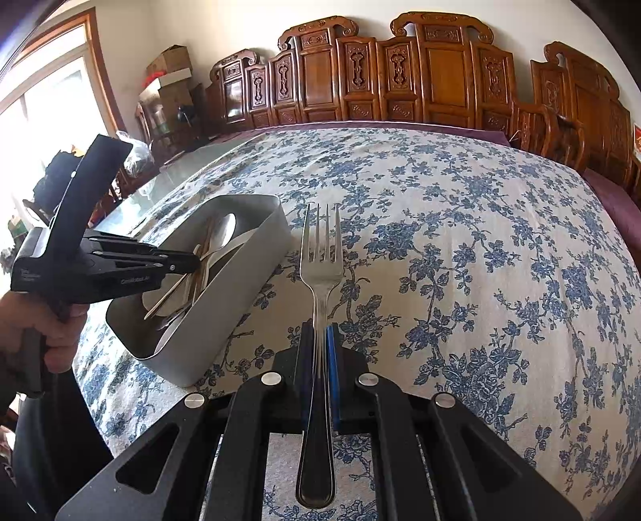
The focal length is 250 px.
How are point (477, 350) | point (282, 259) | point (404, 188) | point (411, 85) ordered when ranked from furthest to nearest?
point (411, 85), point (404, 188), point (282, 259), point (477, 350)

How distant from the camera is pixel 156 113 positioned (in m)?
1.348

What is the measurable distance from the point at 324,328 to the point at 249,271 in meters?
0.116

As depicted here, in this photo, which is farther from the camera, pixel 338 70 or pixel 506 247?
pixel 338 70

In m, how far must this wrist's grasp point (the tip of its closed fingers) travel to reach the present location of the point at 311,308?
0.082

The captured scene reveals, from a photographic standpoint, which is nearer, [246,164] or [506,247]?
[506,247]

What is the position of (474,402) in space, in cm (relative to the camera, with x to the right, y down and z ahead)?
(10.6, 9.0, 12.6)

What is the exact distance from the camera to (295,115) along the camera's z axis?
1291 millimetres

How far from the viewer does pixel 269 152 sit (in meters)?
0.562

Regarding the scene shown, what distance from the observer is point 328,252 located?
0.160 m

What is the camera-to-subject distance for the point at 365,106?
1.072 metres

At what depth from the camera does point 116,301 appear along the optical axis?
7.49 inches

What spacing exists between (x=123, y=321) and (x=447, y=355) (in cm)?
30.0

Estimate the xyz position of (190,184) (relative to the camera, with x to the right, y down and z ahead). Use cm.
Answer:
(-32.0, -21.5, 53.1)

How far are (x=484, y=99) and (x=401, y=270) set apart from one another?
3.858ft

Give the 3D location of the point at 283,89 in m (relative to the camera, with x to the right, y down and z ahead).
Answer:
(-0.220, -1.123, 1.225)

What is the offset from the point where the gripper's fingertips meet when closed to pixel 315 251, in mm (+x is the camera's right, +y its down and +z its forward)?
(-4, -49, 31)

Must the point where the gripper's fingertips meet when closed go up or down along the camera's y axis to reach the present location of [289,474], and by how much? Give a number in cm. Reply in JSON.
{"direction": "down", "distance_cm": 9.4}

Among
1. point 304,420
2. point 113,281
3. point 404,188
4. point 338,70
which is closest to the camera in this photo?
point 304,420

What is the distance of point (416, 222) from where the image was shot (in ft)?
0.872

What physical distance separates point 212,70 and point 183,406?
2.201m

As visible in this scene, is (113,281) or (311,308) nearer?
(113,281)

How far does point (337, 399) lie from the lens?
0.234ft

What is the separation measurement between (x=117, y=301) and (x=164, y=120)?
1956 mm

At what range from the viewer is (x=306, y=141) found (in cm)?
57.1

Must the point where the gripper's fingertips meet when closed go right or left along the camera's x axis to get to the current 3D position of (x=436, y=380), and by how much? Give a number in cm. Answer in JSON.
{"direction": "right", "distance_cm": 8.0}

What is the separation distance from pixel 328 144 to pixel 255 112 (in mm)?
1282
